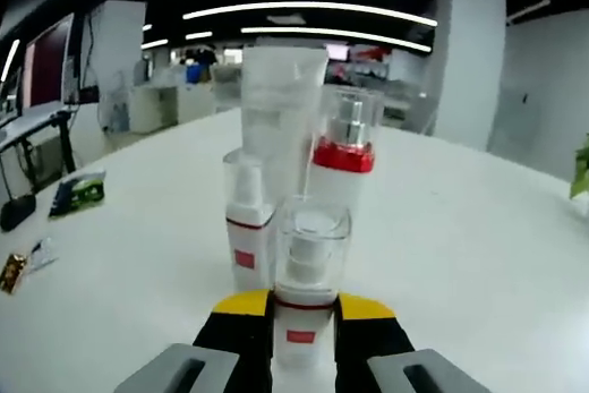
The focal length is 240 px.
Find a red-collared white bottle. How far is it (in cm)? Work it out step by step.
Position in the image: (351, 111)
Edge pixels: (314, 144), (375, 156)
Span in pixels = sqrt((375 - 314)**2 + (156 - 144)**2) = 62 px
Real span ~ 3.8 cm
Distance = focal length * real span / span in pixels = 240 * 3.8 / 62 = 14.7 cm
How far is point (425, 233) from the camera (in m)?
0.29
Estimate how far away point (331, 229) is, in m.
0.09
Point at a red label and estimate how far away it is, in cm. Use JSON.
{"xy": [306, 338], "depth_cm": 10.4}
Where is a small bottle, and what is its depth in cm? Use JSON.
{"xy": [314, 236], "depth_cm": 8.3}
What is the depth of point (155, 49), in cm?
364.7
